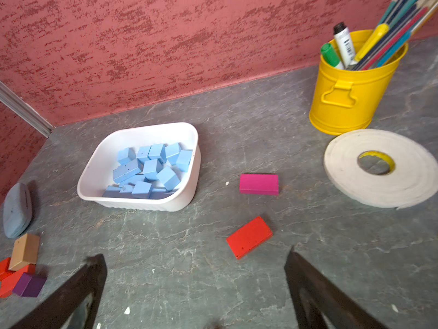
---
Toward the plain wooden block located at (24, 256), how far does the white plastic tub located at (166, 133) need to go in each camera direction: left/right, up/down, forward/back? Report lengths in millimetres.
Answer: 273 mm left; 228 mm down; 38 mm back.
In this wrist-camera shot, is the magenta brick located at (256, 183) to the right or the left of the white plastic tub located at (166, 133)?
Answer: Right.
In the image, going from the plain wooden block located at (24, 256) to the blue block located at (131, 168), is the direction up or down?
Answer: Up.
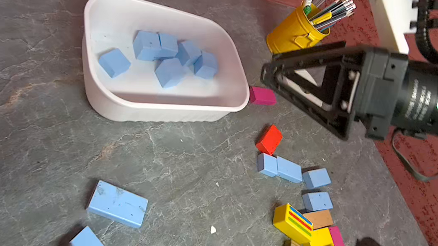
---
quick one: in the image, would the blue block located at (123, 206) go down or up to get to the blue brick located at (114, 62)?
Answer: Up.
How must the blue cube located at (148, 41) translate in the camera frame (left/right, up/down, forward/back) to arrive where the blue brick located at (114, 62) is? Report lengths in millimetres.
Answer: 37 mm left; 33 mm down; 35 mm back.
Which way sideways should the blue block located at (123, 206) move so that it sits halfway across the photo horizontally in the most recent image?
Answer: Right.
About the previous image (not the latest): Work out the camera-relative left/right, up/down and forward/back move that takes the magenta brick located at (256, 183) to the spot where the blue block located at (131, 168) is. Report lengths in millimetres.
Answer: 234 mm left; 19 mm up; 90 mm forward.
